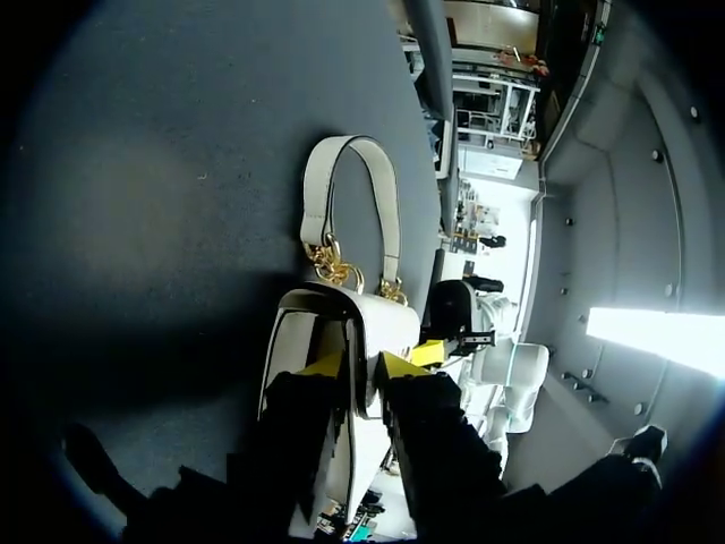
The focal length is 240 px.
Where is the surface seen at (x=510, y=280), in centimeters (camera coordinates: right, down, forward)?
(344.7, 24.8, 483.0)

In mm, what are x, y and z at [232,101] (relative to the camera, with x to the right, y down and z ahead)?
(-47, -62, 62)

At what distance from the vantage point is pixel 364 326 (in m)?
0.100

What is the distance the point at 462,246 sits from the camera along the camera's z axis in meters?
4.803

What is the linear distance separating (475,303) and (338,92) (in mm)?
335

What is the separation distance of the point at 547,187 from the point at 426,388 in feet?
20.220

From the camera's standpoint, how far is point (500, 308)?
40.7 centimetres

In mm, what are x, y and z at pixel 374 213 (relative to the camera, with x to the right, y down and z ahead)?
(11, -51, 215)

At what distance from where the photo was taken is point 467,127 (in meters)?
3.140

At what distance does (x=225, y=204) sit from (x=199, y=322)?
4.4 cm

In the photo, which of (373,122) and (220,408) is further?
(373,122)

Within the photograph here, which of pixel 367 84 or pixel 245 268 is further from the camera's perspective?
pixel 367 84

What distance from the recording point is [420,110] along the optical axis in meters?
0.333

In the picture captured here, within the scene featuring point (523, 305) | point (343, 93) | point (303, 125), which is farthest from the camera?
point (523, 305)

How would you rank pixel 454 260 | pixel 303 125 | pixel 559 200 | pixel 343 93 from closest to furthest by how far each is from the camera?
pixel 303 125 → pixel 343 93 → pixel 454 260 → pixel 559 200

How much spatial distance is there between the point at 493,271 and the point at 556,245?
5.422ft

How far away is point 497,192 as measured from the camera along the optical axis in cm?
455.8

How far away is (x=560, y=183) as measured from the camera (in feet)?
11.661

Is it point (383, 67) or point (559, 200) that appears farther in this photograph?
point (559, 200)

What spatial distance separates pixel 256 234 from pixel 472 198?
565.1cm

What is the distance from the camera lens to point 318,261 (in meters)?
0.128

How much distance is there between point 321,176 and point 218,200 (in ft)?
0.176

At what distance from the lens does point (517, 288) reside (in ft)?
15.802
